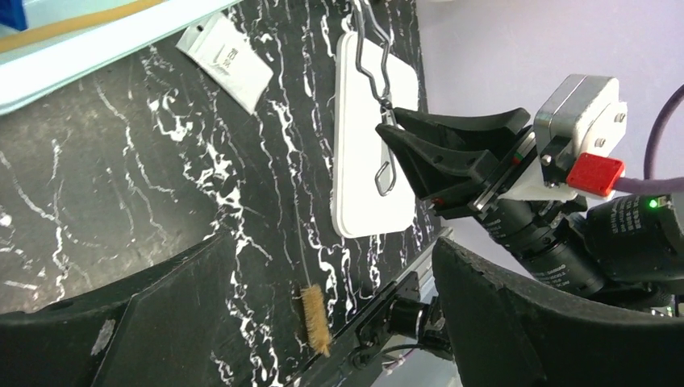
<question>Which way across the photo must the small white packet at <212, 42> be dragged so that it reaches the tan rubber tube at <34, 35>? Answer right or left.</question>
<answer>left</answer>
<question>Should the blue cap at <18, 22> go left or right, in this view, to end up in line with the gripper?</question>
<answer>right</answer>
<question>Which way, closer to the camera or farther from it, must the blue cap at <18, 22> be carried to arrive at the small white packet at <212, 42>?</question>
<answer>farther</answer>
